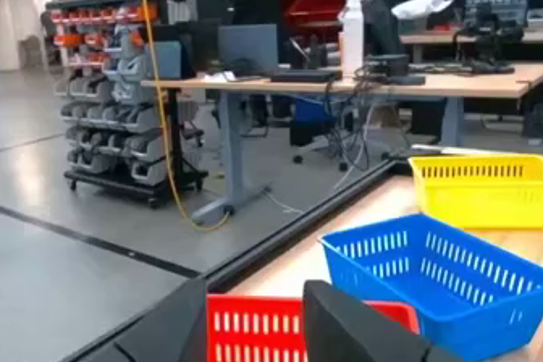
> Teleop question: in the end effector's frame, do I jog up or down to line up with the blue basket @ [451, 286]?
Down
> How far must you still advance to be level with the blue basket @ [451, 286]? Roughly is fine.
Approx. 12 in
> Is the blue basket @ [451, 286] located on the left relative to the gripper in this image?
No
